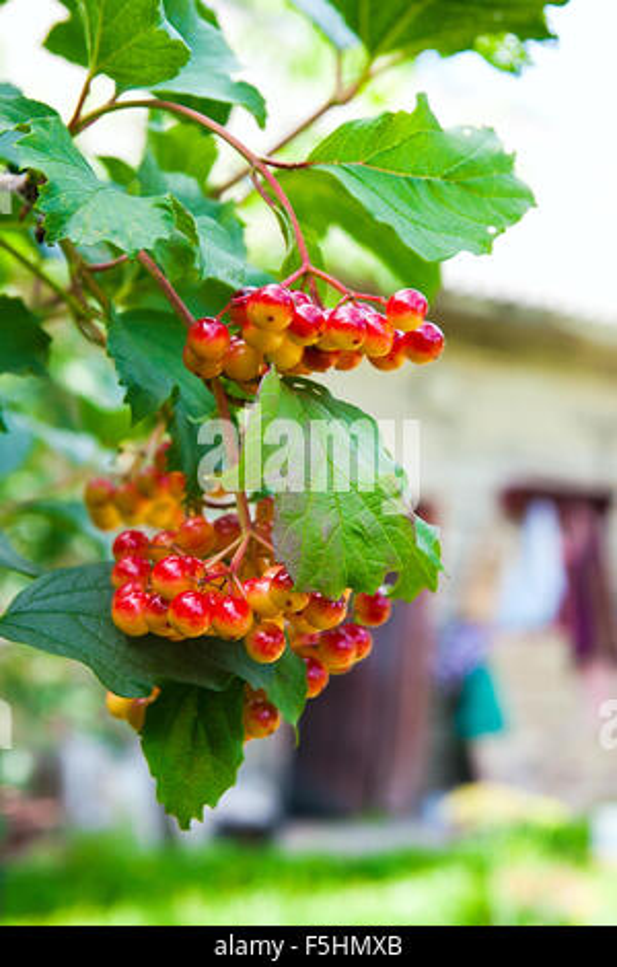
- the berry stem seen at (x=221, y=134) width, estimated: 0.002 metres
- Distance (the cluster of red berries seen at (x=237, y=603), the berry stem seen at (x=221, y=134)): 0.099 metres
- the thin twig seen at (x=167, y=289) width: 0.002 metres
